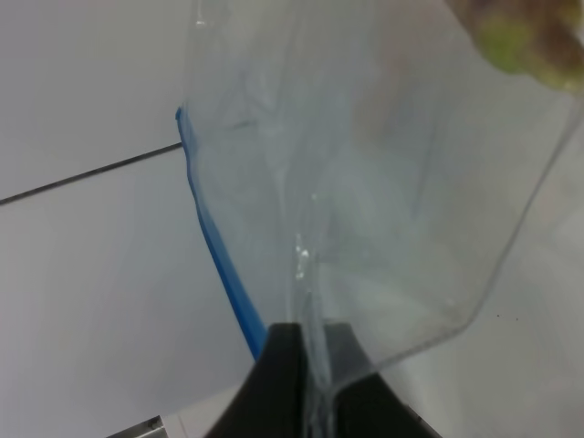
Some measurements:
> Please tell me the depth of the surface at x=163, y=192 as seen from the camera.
469 millimeters.
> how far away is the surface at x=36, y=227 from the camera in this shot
449 millimeters.
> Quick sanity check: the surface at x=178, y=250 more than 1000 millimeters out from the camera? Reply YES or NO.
NO.
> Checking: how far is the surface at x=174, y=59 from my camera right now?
453 millimeters.
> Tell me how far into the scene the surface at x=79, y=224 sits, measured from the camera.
456 millimeters.
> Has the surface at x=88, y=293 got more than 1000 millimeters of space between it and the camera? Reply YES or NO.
NO.
